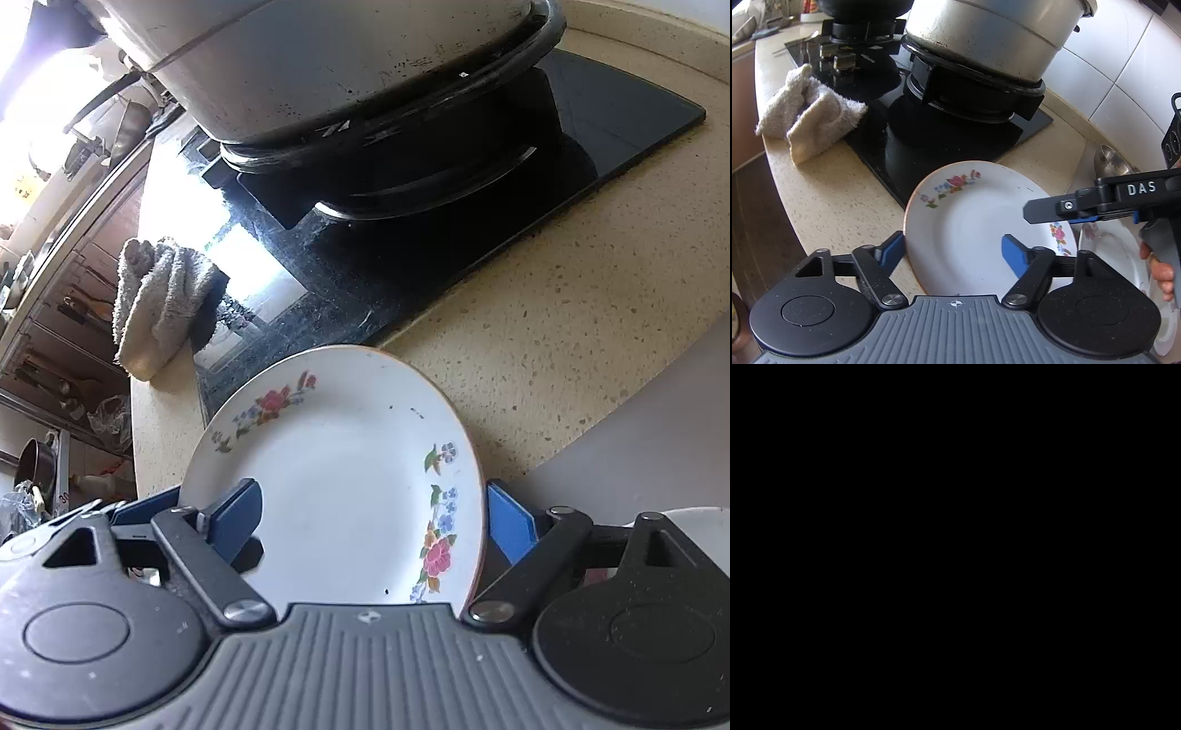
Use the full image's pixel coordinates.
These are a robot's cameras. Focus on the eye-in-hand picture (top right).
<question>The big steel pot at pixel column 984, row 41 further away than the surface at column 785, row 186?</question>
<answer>yes</answer>
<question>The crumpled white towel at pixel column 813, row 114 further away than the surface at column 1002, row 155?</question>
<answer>no</answer>
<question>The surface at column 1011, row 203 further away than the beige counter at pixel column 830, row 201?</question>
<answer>yes</answer>
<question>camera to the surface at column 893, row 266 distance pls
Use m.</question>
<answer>around 0.111 m</answer>
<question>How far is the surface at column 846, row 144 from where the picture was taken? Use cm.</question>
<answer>around 20.1 cm</answer>
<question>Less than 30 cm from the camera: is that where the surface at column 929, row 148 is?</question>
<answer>yes</answer>
